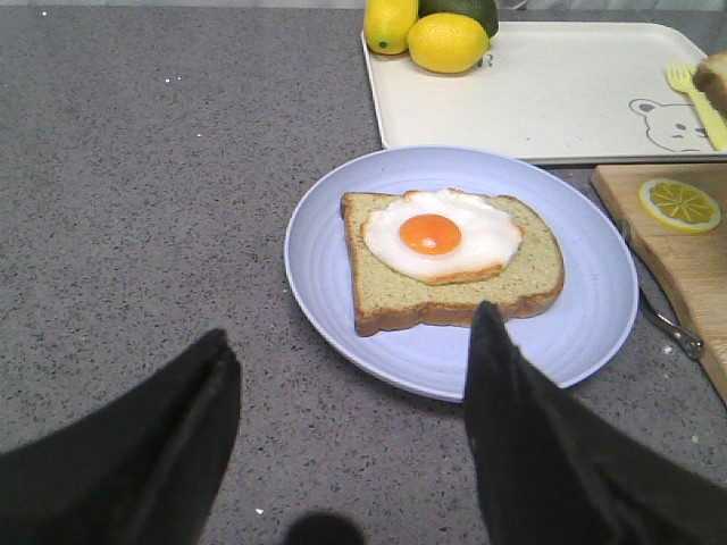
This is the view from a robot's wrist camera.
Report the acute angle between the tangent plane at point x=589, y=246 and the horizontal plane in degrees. 39
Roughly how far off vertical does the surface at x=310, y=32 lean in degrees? 90
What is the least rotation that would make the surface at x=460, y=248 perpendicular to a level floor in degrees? 81
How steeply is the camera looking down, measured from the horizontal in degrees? 47
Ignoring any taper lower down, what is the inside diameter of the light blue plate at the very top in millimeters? 217
